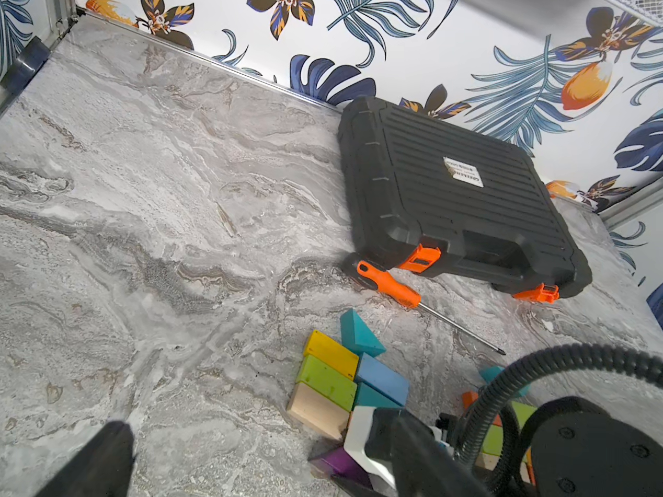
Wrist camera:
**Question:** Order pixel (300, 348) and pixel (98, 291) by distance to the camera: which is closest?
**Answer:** pixel (98, 291)

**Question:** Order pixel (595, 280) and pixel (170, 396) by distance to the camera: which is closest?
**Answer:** pixel (170, 396)

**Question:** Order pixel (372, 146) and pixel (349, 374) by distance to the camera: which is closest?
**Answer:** pixel (349, 374)

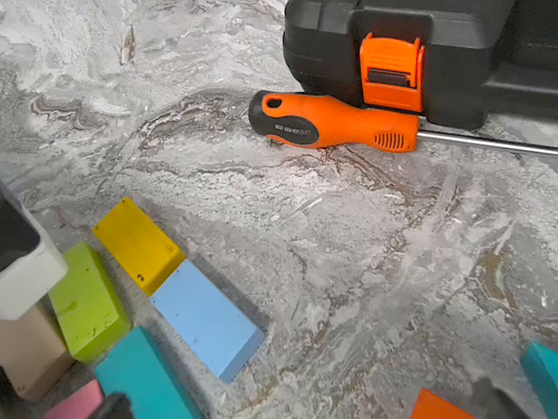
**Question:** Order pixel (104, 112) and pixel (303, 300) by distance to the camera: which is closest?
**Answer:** pixel (303, 300)

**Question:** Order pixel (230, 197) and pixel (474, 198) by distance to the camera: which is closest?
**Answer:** pixel (474, 198)

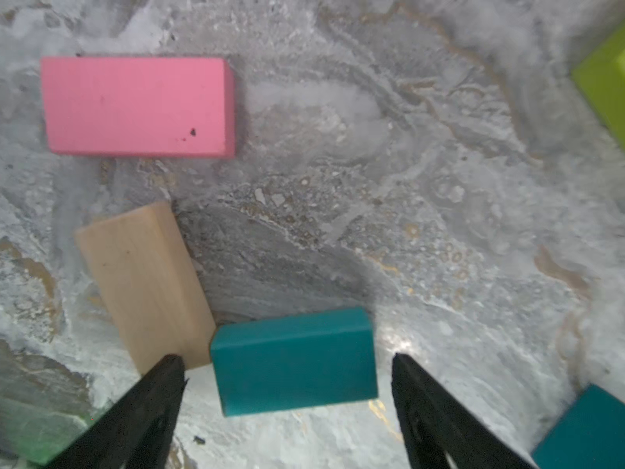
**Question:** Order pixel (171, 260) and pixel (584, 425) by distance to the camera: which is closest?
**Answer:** pixel (171, 260)

